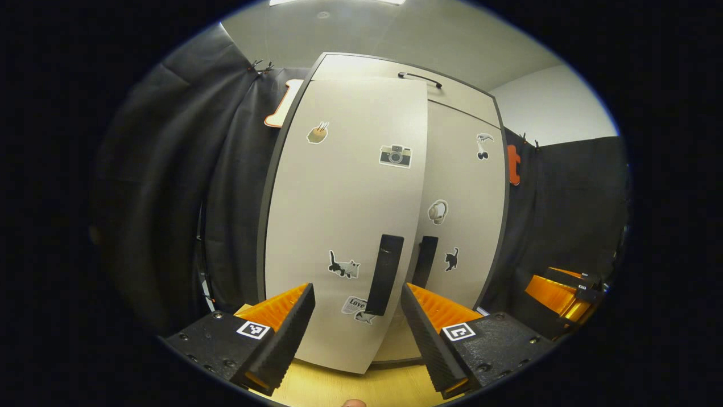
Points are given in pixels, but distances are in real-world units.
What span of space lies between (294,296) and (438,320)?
0.11 metres

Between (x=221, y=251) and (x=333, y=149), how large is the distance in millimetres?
659

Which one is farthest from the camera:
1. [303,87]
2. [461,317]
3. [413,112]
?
[303,87]

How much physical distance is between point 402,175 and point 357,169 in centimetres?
6.1

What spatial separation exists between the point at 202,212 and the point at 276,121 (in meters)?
0.49

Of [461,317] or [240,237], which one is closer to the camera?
[461,317]

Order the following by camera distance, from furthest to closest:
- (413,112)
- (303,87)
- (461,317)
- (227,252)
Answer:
(227,252) → (303,87) → (413,112) → (461,317)

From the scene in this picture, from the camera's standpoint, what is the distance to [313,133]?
10.31 inches

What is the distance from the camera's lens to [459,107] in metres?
0.32

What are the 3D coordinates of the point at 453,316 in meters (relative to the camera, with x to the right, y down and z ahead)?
(0.058, 0.080, 0.083)

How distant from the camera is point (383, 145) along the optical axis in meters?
0.24

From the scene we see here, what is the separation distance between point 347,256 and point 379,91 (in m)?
0.29

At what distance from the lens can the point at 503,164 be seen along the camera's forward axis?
0.31 meters

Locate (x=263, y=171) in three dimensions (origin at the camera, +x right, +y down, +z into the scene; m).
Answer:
(-0.371, -0.140, 0.612)

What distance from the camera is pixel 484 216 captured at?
0.985 feet

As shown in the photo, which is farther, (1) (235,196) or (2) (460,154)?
(1) (235,196)

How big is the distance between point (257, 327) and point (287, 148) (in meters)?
0.28

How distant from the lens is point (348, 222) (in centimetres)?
23.7

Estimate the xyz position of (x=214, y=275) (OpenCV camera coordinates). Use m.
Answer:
(-0.611, 0.333, 0.510)

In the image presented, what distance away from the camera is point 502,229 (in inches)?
11.70

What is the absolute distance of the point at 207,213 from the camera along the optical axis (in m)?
0.51

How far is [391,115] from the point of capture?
0.24 m
